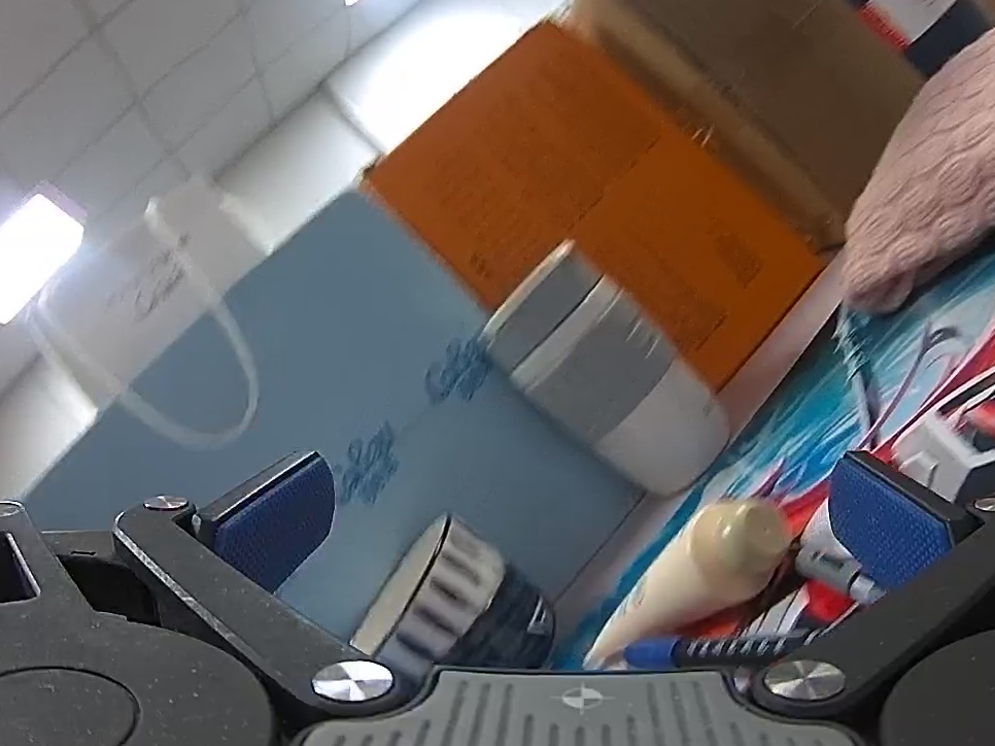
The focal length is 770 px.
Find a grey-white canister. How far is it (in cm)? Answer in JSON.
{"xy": [606, 384], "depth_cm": 40.0}
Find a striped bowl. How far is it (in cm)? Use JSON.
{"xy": [451, 611], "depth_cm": 31.1}
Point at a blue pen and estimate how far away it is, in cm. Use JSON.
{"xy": [709, 652], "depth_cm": 22.3}
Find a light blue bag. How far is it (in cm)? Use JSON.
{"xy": [276, 343], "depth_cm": 42.3}
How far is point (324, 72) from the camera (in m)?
3.995
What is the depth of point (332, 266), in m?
0.448
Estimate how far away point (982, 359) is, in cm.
24.8
